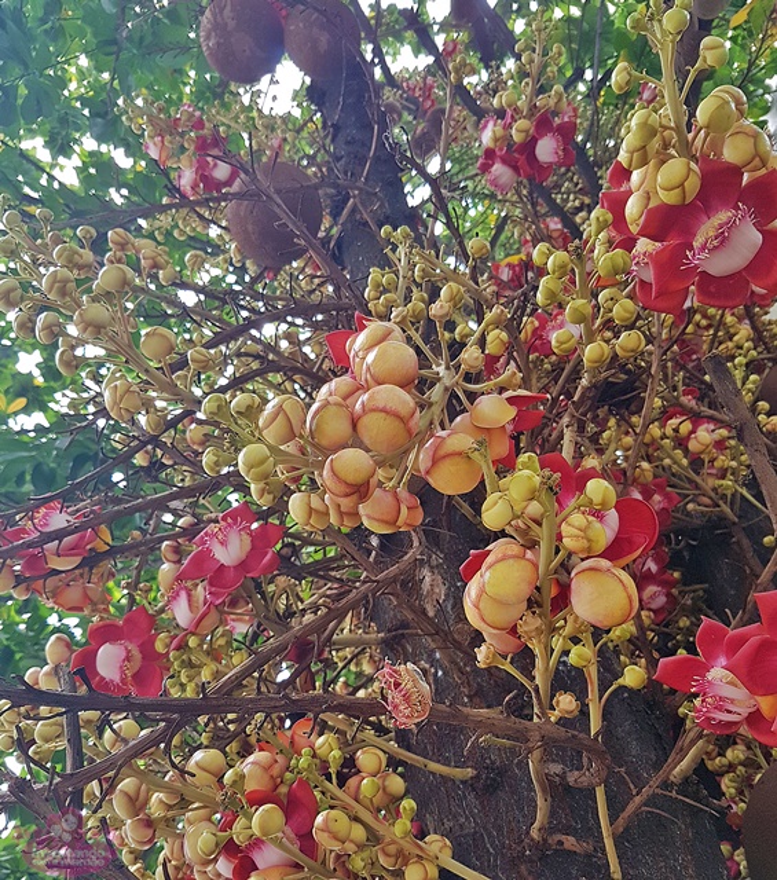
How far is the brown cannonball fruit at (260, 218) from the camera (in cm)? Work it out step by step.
Edges: (274, 162), (274, 273)
Physical size ≈ 23.4 cm
Apparent size = 273 - 162 = 111 px
Focal length ≈ 740 px
Depth = focal length · physical size / apparent size = 740 · 23.4 / 111 = 156.0 cm
